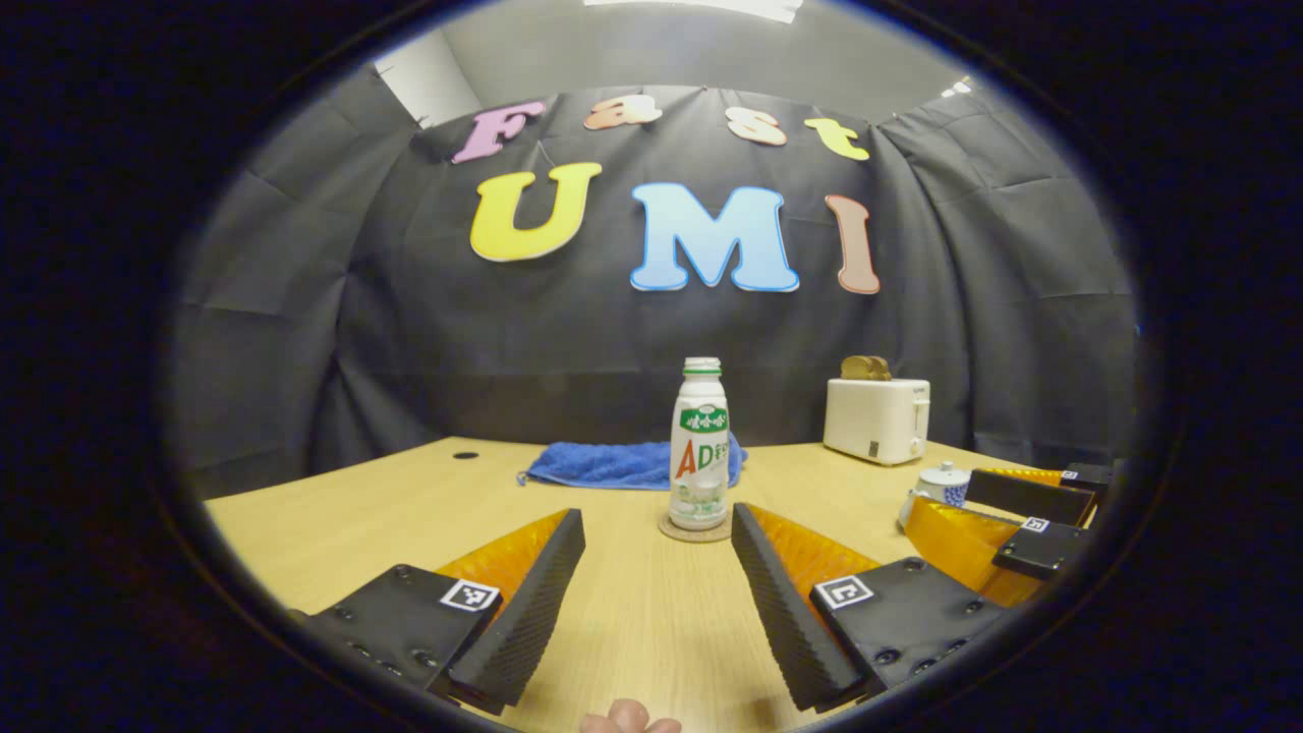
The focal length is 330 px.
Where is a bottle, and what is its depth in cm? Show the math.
Position in the image: (698, 429)
Endpoints: (670, 443), (728, 444)
Size in the image = sqrt((728 - 670)^2 + (444 - 443)^2) = 58 px
Physical size ≈ 5.8 cm
Depth = focal length * physical size / size in the image = 330 * 5.8 / 58 = 33.0 cm
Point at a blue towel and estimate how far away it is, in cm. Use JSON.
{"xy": [576, 464], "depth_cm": 48.9}
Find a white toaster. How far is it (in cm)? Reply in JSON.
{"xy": [875, 420], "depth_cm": 50.1}
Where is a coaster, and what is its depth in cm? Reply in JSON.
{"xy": [672, 530], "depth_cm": 31.5}
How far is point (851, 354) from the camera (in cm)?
70.6
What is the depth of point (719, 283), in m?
0.69
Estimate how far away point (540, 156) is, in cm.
66.4
